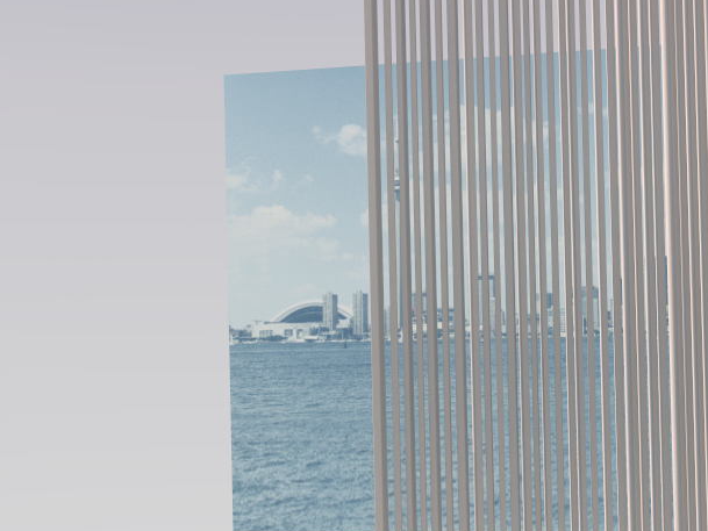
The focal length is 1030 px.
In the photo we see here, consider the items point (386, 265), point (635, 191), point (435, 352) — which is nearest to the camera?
point (435, 352)

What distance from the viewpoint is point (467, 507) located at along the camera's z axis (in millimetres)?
2070

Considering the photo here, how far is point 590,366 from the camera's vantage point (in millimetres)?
2161

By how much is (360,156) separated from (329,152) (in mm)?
1026

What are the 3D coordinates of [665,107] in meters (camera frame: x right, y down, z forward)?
(0.70, -0.35, 2.31)

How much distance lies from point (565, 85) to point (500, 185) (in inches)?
1180

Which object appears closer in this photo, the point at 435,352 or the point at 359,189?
the point at 435,352

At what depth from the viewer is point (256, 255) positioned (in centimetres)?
3329

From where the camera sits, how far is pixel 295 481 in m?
32.5

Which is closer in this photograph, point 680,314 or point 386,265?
point 680,314

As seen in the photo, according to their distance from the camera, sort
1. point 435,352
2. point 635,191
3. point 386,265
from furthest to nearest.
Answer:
1. point 386,265
2. point 635,191
3. point 435,352

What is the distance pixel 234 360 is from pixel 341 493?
545 centimetres

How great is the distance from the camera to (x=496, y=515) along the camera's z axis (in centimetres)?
3108

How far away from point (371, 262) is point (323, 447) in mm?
30914

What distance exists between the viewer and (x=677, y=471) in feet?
7.33

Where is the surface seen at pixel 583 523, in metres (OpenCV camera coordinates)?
(0.48, 0.54, 2.13)

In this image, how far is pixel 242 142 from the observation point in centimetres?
3364

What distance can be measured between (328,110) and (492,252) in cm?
692

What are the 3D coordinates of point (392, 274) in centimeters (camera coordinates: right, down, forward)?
(8, 2, 204)

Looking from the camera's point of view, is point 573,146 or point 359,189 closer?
point 573,146

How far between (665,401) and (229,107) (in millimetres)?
32410

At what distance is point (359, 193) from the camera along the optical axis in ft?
107

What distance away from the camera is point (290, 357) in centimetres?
3281
